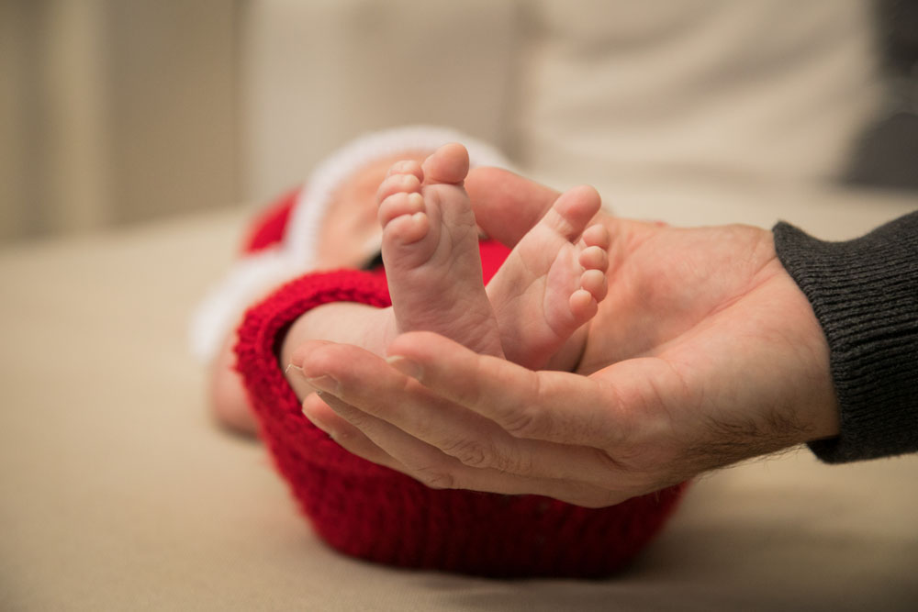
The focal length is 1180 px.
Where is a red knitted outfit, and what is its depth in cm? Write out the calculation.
Position in the image: (397, 498)
Opposite edges: (240, 337), (599, 575)
Apparent size = sqrt((599 - 240)^2 + (575 - 337)^2) = 431 px
True size: about 17.0 cm
Depth = focal length * true size / apparent size = 1180 * 17.0 / 431 = 46.5 cm
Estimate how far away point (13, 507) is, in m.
0.50
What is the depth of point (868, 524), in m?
0.51
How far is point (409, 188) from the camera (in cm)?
37.4
